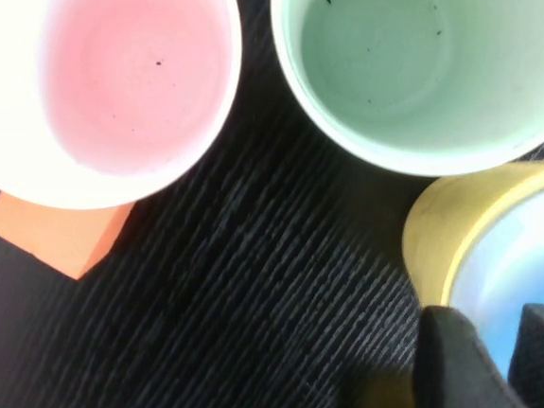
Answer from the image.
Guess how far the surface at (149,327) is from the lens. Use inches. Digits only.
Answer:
9.9
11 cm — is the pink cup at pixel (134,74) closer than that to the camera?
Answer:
No.
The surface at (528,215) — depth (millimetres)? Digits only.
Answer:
137
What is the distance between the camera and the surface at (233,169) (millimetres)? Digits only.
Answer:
244
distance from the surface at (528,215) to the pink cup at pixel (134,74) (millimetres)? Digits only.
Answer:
151
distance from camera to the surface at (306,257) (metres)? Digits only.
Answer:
0.248
